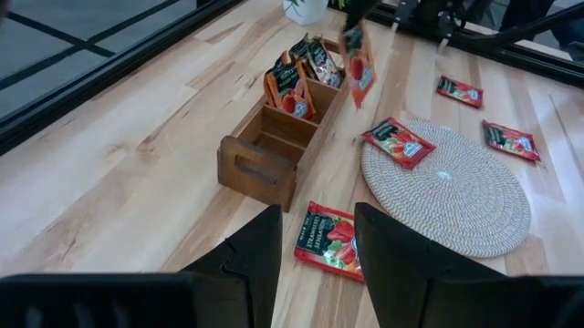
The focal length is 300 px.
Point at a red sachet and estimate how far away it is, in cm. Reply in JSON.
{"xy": [396, 140], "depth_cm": 36.5}
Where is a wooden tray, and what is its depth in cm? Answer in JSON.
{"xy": [260, 151], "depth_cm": 25.1}
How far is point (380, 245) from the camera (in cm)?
8.0
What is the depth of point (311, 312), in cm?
23.3
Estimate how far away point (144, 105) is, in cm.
35.6
